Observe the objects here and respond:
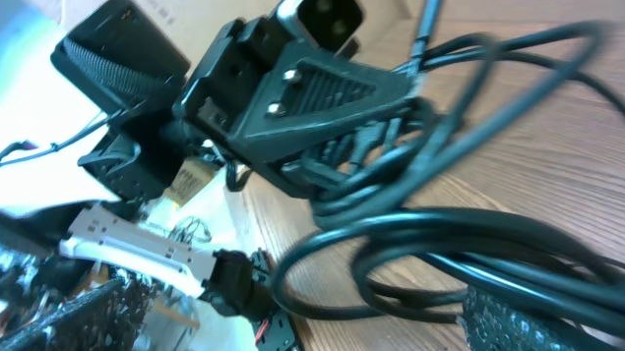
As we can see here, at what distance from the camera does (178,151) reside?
0.263 meters

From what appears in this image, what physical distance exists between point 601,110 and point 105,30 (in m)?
0.611

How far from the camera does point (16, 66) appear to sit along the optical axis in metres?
2.461

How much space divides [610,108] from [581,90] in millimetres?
58

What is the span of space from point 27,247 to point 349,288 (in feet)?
1.465

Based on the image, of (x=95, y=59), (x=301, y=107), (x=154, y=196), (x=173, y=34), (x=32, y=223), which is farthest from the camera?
(x=173, y=34)

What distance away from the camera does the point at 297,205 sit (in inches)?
29.47

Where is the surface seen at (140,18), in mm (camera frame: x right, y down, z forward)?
(-106, -97, 194)

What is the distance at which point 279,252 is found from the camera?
682 mm

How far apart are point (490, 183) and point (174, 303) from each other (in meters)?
2.625

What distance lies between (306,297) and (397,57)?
695mm

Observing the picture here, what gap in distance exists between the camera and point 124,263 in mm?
435

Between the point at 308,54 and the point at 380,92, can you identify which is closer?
the point at 380,92

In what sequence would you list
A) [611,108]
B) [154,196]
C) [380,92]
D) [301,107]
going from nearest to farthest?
[380,92] → [301,107] → [154,196] → [611,108]

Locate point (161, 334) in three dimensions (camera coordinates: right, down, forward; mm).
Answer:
(-1118, 1184, 2345)

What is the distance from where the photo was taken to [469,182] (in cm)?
51.7

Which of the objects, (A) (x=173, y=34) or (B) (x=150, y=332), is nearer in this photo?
(A) (x=173, y=34)

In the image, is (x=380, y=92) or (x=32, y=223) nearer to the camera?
(x=380, y=92)

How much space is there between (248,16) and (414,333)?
2.811 feet

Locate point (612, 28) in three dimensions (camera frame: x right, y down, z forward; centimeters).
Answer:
(51.1, -25.1, 54.4)

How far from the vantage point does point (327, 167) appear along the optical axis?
0.503 feet

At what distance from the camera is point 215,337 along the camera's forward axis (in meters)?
2.000

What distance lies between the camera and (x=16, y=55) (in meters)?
2.428
